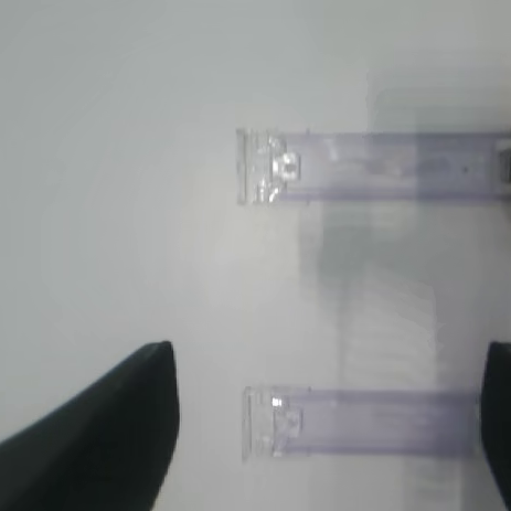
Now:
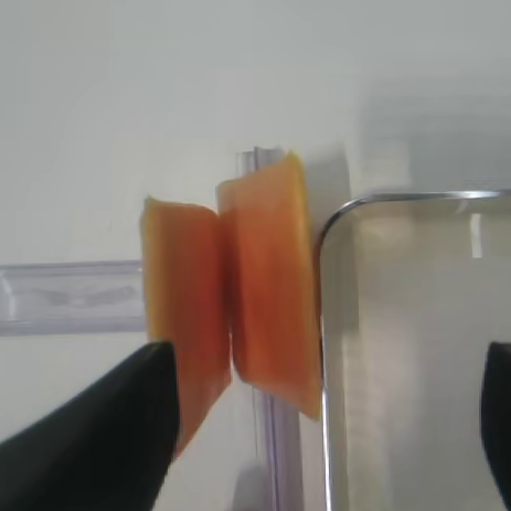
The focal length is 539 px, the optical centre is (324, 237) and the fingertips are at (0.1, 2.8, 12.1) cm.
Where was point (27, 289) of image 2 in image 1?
[348, 157]
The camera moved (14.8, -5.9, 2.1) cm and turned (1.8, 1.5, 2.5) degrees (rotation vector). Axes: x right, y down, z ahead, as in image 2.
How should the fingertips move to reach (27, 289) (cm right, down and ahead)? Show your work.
Match in image 1: (348, 157)
Lens distortion: small
Corrected for the turn = (348, 157) rotated by (-1.8, -1.5, -2.5) degrees = (331, 174)
Shift in x = 331 - 27 = 304 px
Pixels from centre = 331 - 324 = 7 px
Depth = (focal length * move right - pixels from centre * move ahead) / shift = (539 * 14.8 - 7 * 2.1) / 304 = (7977.2 - 14.7) / 304 = 7962.5 / 304 = 26.2 cm
Right of the camera = (x - centre x) * depth / focal length = (27 - 324) * 26.2 / 539 = -14.4 cm
Down from the camera = (y - centre y) * depth / focal length = (289 - 237) * 26.2 / 539 = 2.5 cm
From the fingertips = (right, down, depth) - fingertips = (-14.4, 2.5, 26.2) - (0.1, 2.8, 12.1) = (-14.5, -0.3, 14.1) cm
Between the fingers? no
